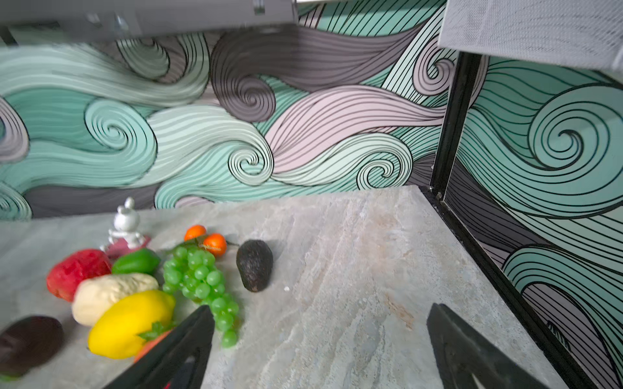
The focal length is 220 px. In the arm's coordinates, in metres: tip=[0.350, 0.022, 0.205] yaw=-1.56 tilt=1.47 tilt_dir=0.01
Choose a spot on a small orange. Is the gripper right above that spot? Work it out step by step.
Small orange: pixel (200, 229)
Spot straight below the gripper: below the image
Error right in the image ≈ -0.233 m
Error up in the image ≈ 0.275 m
Image right, in the arm's axes = (cos(yaw), sin(yaw)) = (cos(-1.56), sin(-1.56)) = (0.011, -1.000)
Image up, in the arm's axes = (-sin(yaw), cos(yaw)) = (1.000, 0.011)
Move = error right · image right + error up · image up = -0.233 · (0.011, -1.000) + 0.275 · (1.000, 0.011) = (0.272, 0.236) m
New position = tip + move = (0.350, 0.022) + (0.272, 0.236) = (0.622, 0.258) m
Length of the move = √(0.272² + 0.236²) = 0.360 m
Lined up (within 0.02 m)? 0.360 ≥ 0.02, so no
